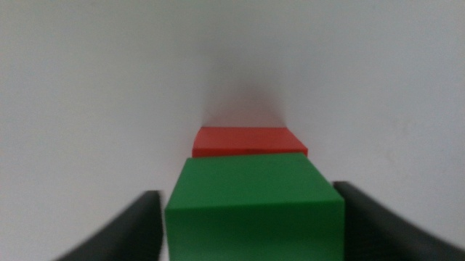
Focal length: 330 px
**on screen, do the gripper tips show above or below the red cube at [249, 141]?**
below

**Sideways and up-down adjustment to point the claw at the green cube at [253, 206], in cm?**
0.2 to the right / 1.5 up

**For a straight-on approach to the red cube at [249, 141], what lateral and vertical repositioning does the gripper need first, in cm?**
0.4 to the right / 1.0 up

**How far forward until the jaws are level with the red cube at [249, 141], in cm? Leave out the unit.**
4.6

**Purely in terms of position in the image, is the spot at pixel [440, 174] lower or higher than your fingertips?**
higher

